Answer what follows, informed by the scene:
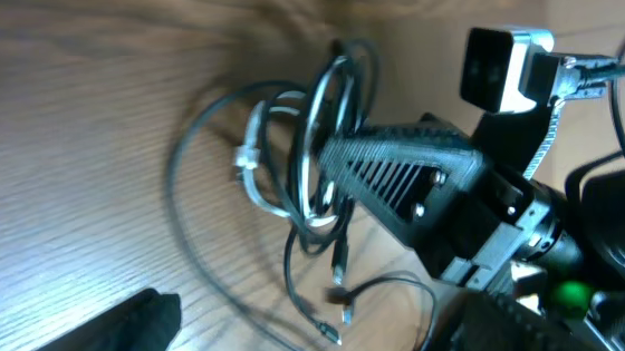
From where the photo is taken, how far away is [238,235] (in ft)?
0.845

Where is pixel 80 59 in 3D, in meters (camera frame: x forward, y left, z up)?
(0.192, 0.119, 0.060)

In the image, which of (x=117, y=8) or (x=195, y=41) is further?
(x=195, y=41)

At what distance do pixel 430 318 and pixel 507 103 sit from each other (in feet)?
1.160

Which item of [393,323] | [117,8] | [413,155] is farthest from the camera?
[393,323]

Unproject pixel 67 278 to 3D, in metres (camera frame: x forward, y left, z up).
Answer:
(0.190, 0.127, -0.053)

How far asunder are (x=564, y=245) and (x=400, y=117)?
0.710 ft

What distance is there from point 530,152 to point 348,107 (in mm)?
99

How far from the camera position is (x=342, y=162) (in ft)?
0.588

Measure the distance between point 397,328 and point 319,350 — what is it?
0.405 ft

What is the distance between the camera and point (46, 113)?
183 mm

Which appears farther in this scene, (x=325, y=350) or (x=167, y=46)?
(x=325, y=350)

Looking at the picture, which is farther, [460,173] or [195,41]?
[195,41]

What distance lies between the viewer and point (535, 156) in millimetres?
183

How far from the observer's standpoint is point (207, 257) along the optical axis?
242 mm

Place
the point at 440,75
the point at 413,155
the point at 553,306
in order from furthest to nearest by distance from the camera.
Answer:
the point at 440,75 → the point at 553,306 → the point at 413,155

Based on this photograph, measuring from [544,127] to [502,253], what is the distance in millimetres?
68

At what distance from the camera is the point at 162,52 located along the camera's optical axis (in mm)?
220

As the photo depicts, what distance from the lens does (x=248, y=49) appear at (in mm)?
259

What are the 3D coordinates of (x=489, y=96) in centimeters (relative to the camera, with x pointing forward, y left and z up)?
(18.0, -9.0, 4.0)

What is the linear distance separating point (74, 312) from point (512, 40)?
25.7cm

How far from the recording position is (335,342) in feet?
1.078

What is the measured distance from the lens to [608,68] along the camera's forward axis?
181mm
